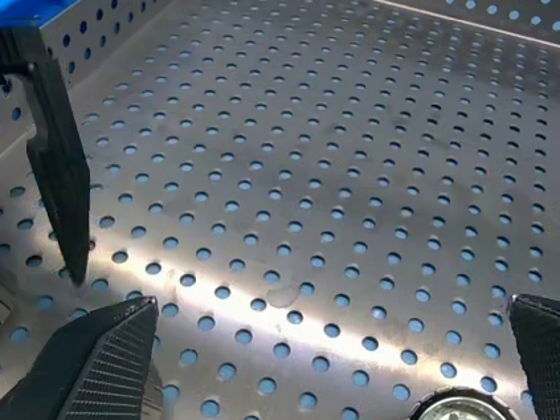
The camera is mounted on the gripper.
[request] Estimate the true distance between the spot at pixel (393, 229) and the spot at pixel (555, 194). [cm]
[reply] 10.3 centimetres
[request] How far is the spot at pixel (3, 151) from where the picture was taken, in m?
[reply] 0.272 metres
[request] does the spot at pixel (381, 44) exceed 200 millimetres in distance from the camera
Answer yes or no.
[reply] yes
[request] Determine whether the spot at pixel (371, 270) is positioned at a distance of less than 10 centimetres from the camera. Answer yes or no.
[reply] no
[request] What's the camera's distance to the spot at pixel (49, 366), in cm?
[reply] 6.9 centimetres
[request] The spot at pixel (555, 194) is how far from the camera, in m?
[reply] 0.292 metres
